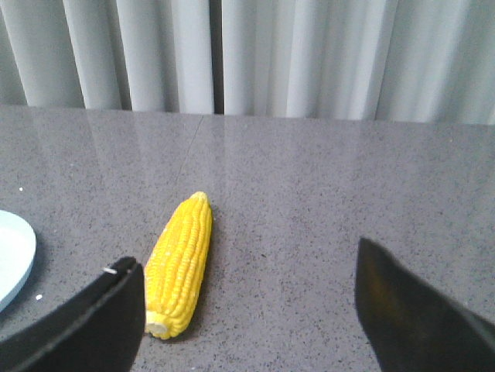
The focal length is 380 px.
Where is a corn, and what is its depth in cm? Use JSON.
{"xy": [180, 263], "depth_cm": 32.8}
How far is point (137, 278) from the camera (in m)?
0.108
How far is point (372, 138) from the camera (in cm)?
63.4
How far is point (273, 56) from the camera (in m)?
0.655
